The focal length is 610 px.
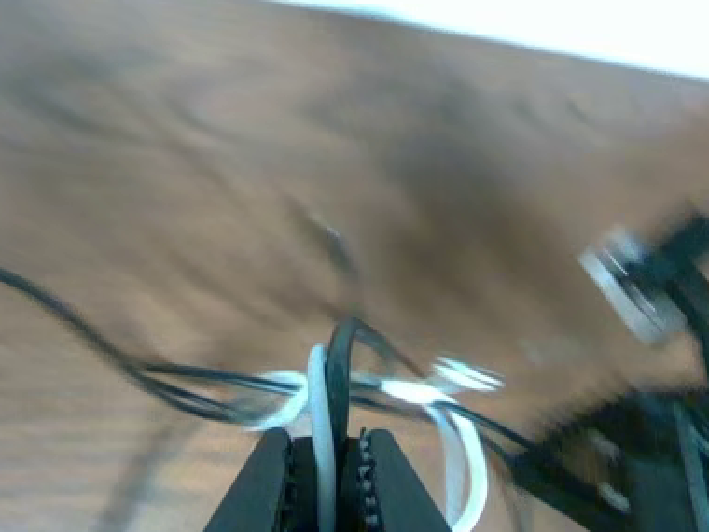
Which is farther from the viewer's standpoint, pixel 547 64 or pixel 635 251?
pixel 547 64

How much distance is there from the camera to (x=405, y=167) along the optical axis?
487mm

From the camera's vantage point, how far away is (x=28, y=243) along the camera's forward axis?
0.329 m

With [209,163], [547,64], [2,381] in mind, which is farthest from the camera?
[547,64]

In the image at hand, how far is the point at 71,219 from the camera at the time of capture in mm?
345

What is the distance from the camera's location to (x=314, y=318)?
407 mm

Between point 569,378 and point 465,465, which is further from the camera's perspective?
point 569,378

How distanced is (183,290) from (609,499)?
251 millimetres

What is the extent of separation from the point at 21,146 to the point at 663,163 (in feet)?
2.087

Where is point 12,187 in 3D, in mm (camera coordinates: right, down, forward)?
(-194, -44, 333)

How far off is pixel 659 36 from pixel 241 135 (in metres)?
0.506

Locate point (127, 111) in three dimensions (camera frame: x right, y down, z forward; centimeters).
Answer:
(-14.6, -10.0, 38.1)

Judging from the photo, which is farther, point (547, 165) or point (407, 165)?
point (547, 165)

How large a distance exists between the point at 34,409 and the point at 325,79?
0.310 m

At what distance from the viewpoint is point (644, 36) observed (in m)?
0.658

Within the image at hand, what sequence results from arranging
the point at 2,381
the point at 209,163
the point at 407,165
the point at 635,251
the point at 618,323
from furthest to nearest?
the point at 618,323, the point at 407,165, the point at 209,163, the point at 2,381, the point at 635,251

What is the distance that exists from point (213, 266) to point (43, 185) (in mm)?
109

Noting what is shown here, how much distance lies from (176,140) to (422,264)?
201 millimetres

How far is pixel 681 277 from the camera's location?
0.804 feet

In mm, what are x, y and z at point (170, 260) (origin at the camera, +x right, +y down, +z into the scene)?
(-113, -4, 368)

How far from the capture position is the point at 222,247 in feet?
1.273

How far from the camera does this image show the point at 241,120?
0.423 m

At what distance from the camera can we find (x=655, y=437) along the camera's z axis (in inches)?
9.22
